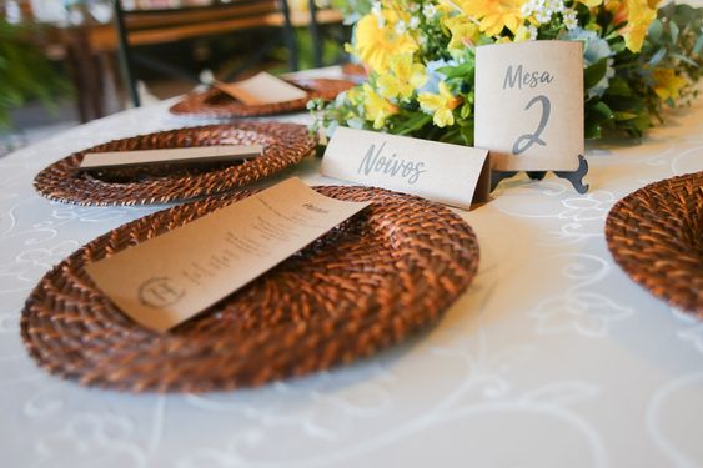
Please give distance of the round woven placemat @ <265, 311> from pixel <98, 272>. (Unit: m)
0.116 m
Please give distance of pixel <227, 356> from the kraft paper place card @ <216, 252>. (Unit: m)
0.135 m
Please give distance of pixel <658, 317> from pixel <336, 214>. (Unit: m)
0.256 m
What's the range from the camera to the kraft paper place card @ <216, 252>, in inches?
24.1 in
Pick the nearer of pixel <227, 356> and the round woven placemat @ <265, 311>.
Pixel <227, 356>
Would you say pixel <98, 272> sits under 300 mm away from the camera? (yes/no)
No
